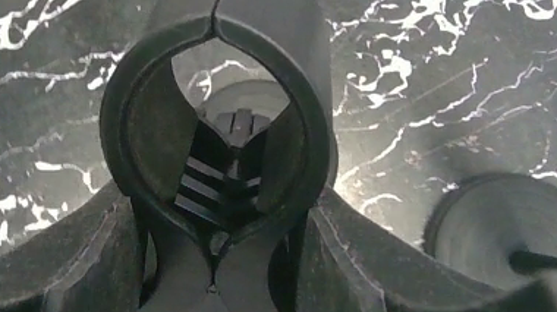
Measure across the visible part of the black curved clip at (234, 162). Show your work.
Real size ≈ 4.4 cm
Edges: (104, 144), (331, 177)
Size in pixels = √((331 - 104)² + (177 - 144)²) = 229 px
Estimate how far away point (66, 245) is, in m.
0.09
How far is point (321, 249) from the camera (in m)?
0.09
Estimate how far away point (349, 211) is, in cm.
10.7
